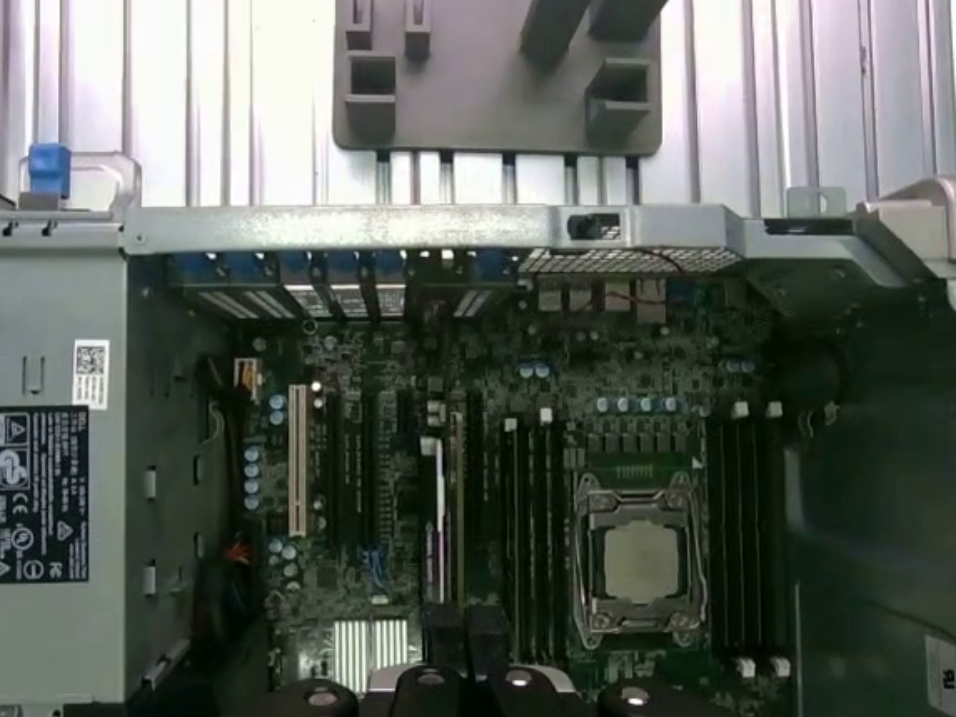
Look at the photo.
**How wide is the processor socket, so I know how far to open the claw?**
0.08 metres

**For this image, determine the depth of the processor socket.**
0.38 metres

